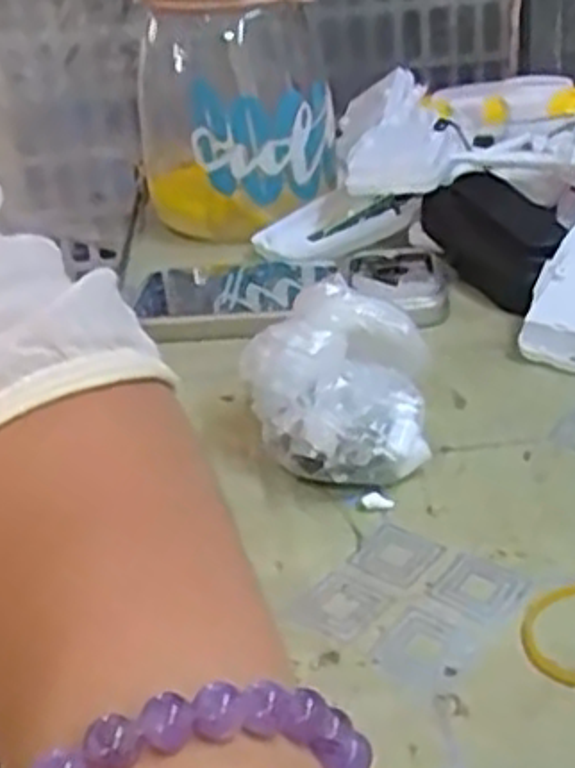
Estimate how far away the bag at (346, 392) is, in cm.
36.9
